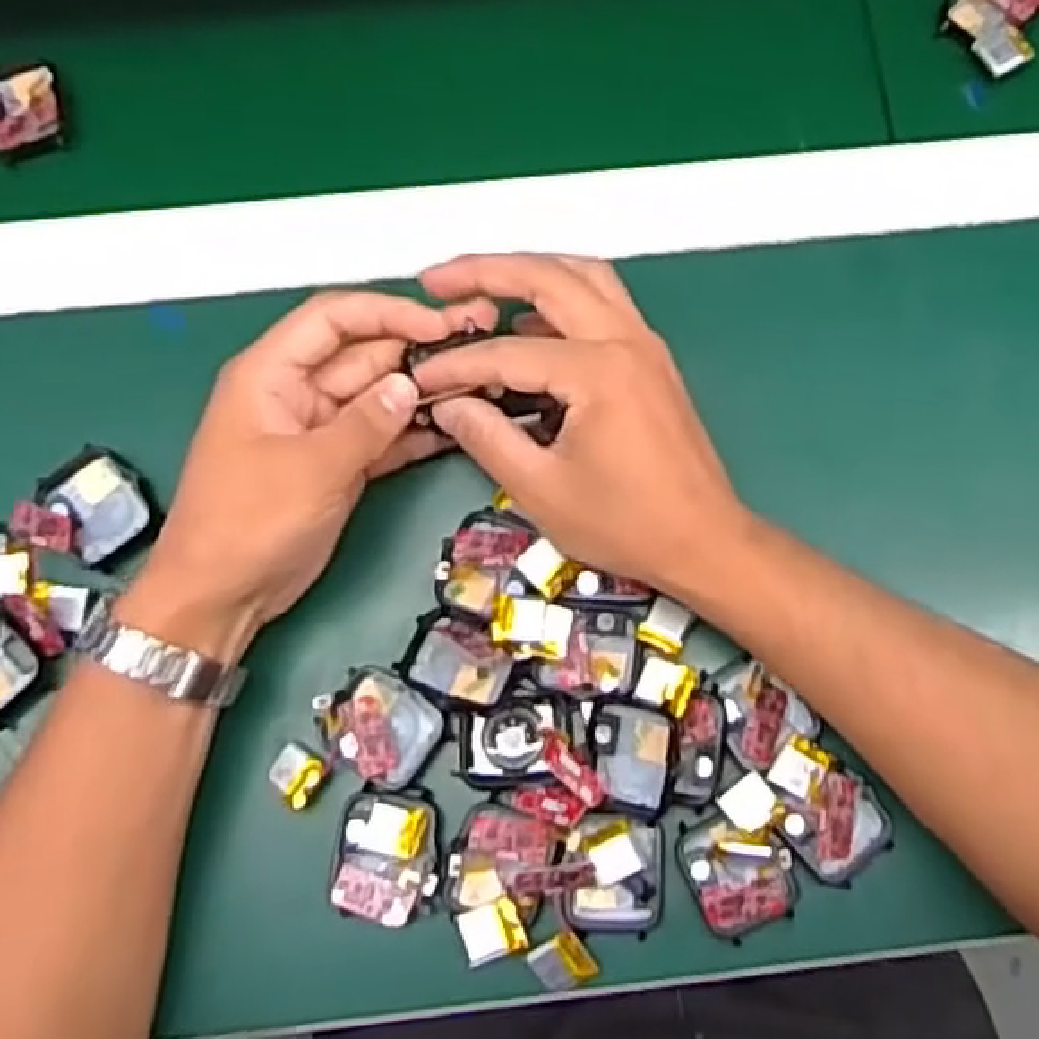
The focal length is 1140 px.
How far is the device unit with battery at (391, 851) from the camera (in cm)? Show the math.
Edges: (385, 793), (385, 927)
True span: about 5.1 cm
Apparent span = 927 - 793 = 134 px
Distance = focal length * true span / apparent span = 1140 * 5.1 / 134 = 43.4 cm
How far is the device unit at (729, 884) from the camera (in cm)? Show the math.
Edges: (711, 813), (764, 926)
True span: about 4.8 cm
Apparent span = sqrt((764 - 711)^2 + (926 - 813)^2) = 125 px
Distance = focal length * true span / apparent span = 1140 * 4.8 / 125 = 43.8 cm
